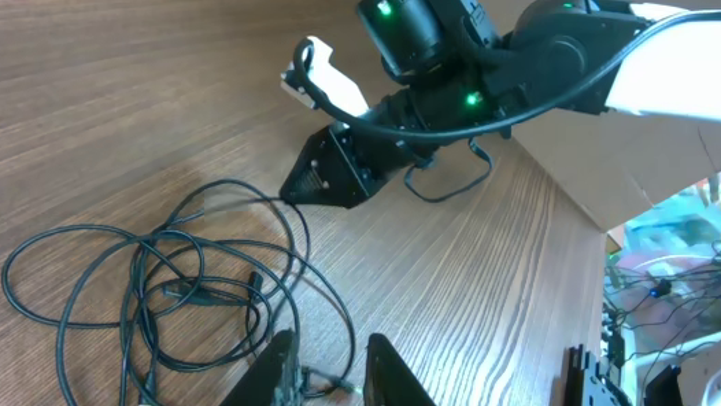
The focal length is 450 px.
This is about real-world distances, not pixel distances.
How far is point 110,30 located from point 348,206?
324 mm

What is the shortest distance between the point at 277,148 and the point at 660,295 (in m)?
2.714

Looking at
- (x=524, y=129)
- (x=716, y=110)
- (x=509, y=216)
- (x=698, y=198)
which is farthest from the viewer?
(x=698, y=198)

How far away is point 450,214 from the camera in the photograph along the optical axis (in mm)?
637

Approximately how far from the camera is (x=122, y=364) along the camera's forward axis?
0.971 ft

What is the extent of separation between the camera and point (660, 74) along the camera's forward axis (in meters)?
0.264

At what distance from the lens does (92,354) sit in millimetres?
289

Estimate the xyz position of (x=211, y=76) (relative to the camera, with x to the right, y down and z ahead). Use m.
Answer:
(-0.172, -0.146, 0.501)

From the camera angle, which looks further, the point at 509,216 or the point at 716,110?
the point at 509,216

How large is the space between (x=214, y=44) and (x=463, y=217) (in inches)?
16.19

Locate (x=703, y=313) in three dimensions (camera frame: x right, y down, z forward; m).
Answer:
(1.805, 0.580, 2.427)

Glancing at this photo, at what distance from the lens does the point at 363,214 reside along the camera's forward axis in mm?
529

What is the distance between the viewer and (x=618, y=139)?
0.844 metres

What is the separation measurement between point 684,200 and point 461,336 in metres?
2.373

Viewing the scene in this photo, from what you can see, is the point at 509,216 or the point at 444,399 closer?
the point at 444,399

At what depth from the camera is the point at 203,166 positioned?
1.399ft

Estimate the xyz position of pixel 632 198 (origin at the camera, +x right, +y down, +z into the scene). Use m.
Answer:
(0.524, -0.010, 0.880)

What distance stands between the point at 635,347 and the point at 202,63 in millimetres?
2724

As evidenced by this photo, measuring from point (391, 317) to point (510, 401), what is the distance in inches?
6.85

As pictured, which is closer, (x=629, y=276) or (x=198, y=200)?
(x=198, y=200)

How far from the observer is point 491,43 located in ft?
0.984

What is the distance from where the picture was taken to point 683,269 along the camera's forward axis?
2.432 m

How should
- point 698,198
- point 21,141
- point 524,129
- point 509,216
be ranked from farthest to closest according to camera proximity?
point 698,198, point 524,129, point 509,216, point 21,141
